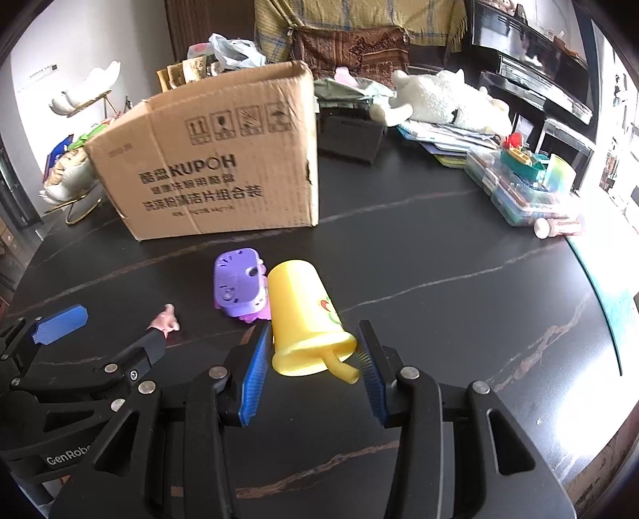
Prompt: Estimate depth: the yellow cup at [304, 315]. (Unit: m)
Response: ~0.106 meters

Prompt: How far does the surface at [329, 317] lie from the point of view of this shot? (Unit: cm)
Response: ~10.8 centimeters

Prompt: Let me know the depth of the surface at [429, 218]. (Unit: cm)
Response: ~25.7 centimeters

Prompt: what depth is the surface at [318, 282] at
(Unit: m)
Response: ~0.128 meters

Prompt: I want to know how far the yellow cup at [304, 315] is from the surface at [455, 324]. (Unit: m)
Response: ~0.144 meters

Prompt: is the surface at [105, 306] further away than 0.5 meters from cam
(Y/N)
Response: N

